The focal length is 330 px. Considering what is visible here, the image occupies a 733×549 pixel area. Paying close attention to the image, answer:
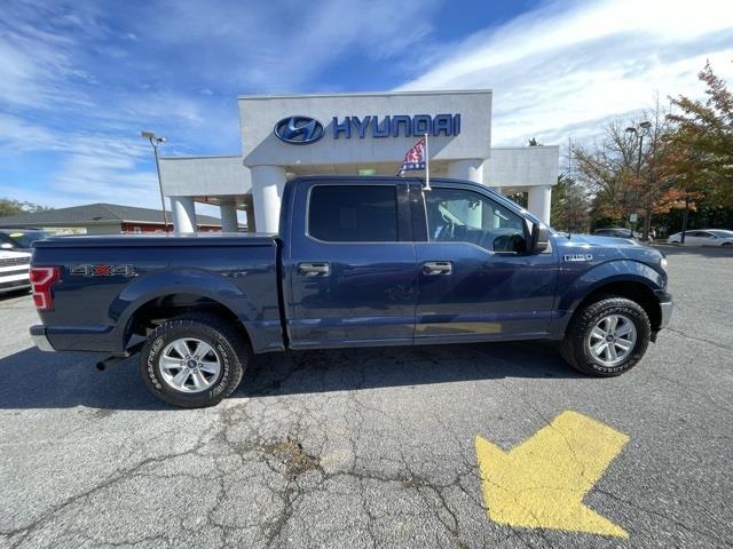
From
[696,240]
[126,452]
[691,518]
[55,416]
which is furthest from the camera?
[696,240]

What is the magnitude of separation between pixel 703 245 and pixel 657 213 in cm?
737

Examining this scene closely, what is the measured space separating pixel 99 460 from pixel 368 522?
2.02 meters

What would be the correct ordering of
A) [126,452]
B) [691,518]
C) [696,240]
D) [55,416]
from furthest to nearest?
[696,240] → [55,416] → [126,452] → [691,518]

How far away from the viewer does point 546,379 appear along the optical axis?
339 cm

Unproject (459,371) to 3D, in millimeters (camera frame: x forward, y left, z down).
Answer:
(3568, -1015, 1052)

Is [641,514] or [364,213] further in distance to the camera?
[364,213]

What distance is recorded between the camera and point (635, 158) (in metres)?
31.8

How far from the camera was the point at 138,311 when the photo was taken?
2.97 meters

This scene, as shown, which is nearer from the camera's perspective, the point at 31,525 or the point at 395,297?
the point at 31,525

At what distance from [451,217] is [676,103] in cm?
2472

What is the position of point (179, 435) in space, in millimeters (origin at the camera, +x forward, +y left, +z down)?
(2633, 1502, 1291)

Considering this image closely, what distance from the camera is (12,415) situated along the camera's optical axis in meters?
2.97

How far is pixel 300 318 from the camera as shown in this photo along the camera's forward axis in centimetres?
302

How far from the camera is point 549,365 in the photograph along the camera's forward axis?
145 inches

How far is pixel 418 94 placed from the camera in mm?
12328

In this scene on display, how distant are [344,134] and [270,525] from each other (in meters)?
12.6

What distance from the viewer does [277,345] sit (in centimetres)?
305

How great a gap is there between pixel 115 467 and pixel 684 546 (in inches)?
136

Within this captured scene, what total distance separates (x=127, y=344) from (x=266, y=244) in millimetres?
1578

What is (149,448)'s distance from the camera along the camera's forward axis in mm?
2480

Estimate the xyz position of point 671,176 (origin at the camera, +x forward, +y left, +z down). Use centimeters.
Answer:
(2270, -2111, -677)

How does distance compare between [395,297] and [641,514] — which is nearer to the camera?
[641,514]
